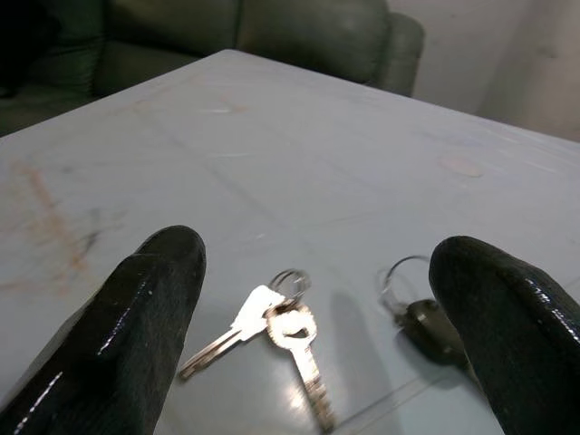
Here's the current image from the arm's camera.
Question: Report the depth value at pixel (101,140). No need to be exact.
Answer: Approximately 240 mm

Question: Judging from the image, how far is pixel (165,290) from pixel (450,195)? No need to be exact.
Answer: Approximately 278 mm

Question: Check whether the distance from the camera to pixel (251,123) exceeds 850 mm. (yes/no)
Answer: No

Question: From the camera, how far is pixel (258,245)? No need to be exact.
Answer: Approximately 184 mm

